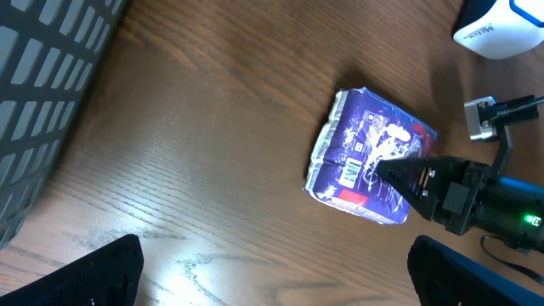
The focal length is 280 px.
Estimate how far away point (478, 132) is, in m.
0.260
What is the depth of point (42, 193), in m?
0.281
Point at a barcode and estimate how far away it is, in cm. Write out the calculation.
Pixel: (352, 168)
Endpoints: (345, 186), (355, 160)
Span in pixels = sqrt((355 - 345)^2 + (186 - 160)^2) = 28 px
True span ≈ 3.0 cm
Depth = focal length * true span / span in pixels = 280 * 3.0 / 28 = 30.0 cm
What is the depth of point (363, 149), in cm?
29.6
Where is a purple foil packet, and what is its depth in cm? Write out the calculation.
Pixel: (371, 133)
Endpoints: (349, 212), (389, 102)
Span in pixels = sqrt((389 - 349)^2 + (212 - 102)^2) = 117 px
True span ≈ 13.0 cm
Depth = focal length * true span / span in pixels = 280 * 13.0 / 117 = 31.1 cm
